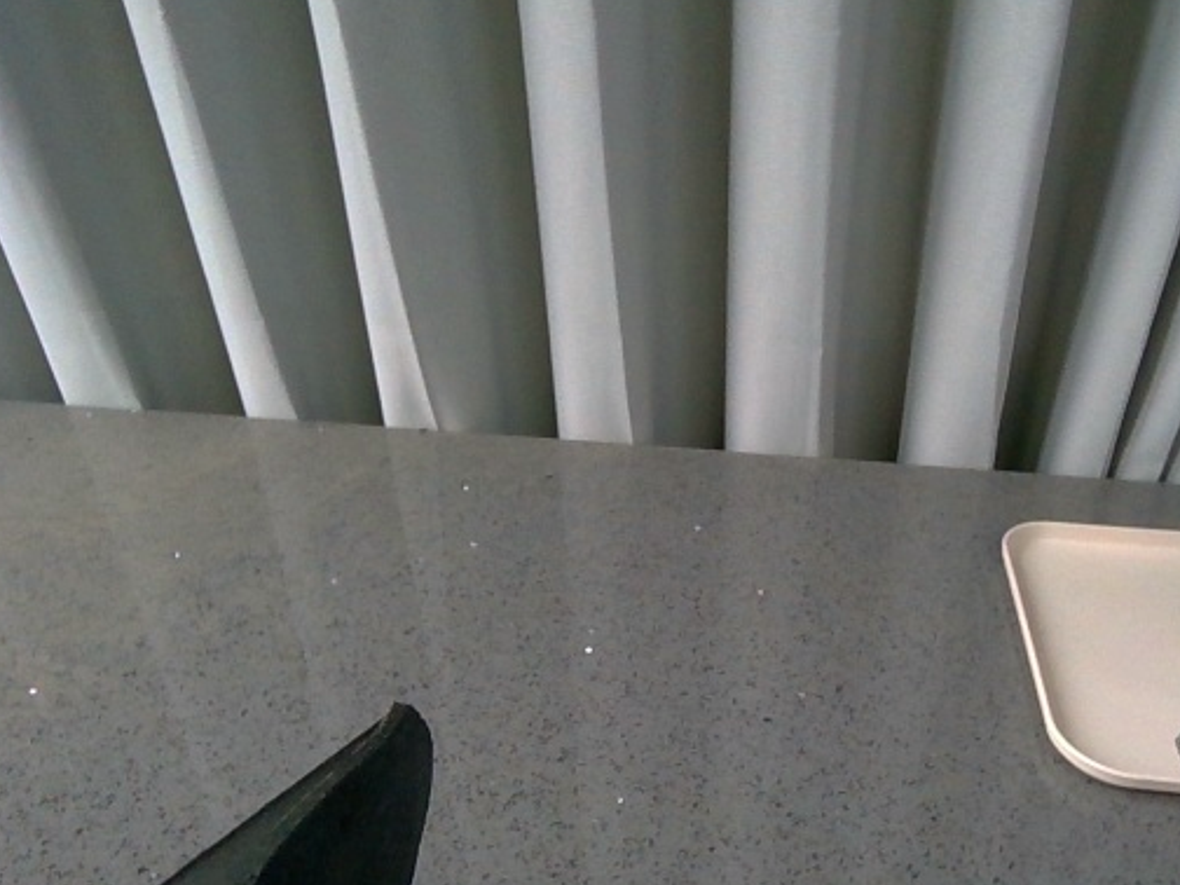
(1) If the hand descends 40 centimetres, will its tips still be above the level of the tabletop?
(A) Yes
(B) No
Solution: (B)
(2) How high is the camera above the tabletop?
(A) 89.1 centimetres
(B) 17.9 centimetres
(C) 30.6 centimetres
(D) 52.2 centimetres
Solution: (C)
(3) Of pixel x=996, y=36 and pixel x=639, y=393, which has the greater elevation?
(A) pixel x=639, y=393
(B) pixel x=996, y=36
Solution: (B)
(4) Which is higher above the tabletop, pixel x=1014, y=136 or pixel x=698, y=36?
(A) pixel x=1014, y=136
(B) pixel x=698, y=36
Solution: (B)
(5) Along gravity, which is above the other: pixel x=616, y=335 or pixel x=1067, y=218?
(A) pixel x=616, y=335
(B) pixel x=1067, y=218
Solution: (B)
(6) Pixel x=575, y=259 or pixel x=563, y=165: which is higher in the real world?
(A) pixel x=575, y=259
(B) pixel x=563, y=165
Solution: (B)
